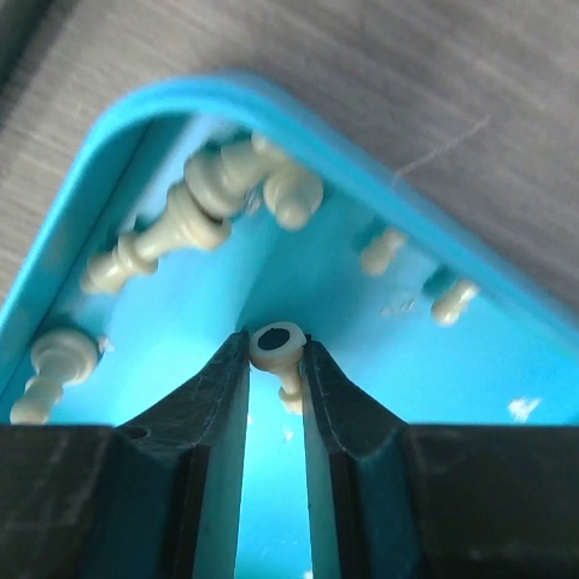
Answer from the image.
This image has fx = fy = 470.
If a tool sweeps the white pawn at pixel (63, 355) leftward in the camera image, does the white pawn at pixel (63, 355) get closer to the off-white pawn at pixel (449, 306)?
no
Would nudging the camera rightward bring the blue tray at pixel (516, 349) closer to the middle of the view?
yes
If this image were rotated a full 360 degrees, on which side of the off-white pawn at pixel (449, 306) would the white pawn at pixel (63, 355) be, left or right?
left
